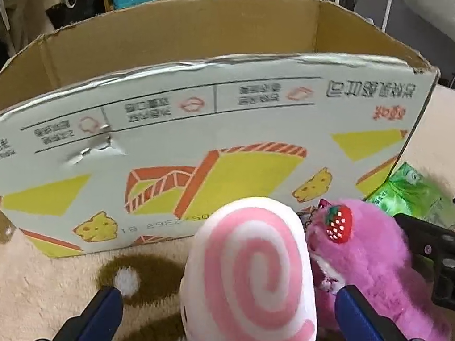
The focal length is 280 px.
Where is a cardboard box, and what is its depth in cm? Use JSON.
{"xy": [294, 102], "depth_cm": 10.2}
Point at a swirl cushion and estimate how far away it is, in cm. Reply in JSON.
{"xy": [249, 318], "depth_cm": 9.8}
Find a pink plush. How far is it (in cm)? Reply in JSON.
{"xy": [373, 261], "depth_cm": 11.3}
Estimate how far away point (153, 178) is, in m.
0.121
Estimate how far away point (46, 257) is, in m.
0.164
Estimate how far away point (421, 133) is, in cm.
24.5
